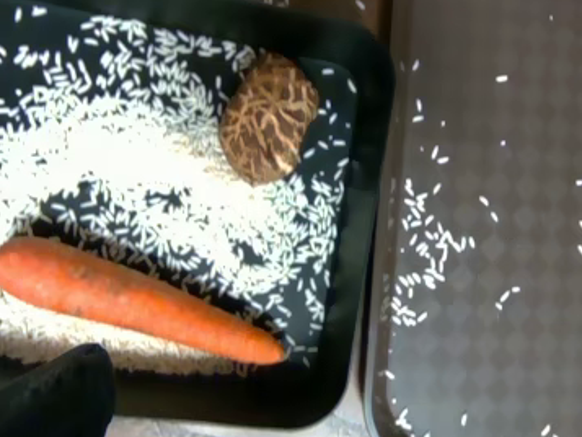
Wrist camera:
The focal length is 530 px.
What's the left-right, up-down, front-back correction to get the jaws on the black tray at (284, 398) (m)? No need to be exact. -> My fingers reach the black tray at (284, 398) once I move 0.04 m to the left, 0.14 m down and 0.12 m forward.
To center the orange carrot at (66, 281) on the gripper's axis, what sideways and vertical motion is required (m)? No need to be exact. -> The alignment correction needed for the orange carrot at (66, 281) in the gripper's frame is 0.13 m to the left and 0.07 m down.
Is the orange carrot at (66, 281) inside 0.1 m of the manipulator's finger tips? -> no
